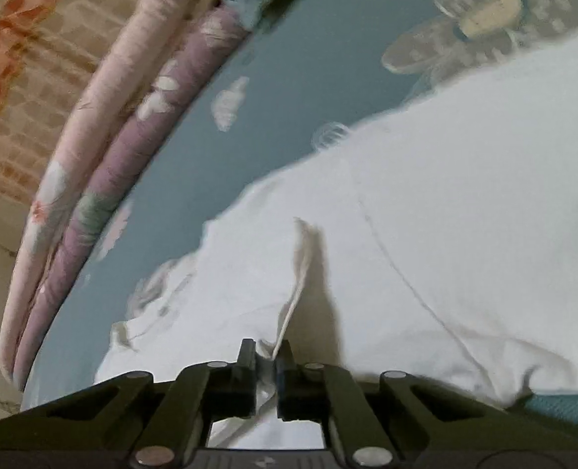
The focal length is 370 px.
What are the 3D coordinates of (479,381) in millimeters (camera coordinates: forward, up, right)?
(86, -39, 53)

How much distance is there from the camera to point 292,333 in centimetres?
14.3

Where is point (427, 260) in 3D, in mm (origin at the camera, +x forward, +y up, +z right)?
(123, -9, 49)

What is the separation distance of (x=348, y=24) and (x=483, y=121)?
0.707ft

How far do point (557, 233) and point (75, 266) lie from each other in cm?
96.0

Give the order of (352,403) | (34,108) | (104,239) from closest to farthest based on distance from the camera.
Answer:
1. (352,403)
2. (104,239)
3. (34,108)

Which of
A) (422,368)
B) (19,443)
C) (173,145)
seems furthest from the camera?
(173,145)

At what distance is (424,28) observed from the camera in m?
0.201

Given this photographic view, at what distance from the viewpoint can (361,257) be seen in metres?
0.147

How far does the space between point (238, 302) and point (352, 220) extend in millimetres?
70

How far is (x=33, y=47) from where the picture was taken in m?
1.563

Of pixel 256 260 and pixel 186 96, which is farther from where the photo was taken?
pixel 186 96

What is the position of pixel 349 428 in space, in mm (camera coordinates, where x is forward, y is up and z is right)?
(61, -35, 12)

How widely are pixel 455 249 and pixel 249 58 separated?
0.458 meters

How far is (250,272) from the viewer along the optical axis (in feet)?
0.614

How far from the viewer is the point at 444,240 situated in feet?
0.398

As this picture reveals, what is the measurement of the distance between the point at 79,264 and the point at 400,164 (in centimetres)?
88.3

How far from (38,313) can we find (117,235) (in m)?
0.579

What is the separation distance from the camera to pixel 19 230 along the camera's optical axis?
216.6 cm

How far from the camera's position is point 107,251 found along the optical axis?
2.024 feet

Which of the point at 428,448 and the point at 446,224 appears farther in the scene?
the point at 446,224

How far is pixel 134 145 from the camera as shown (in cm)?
68.7

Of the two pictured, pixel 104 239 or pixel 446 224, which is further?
pixel 104 239
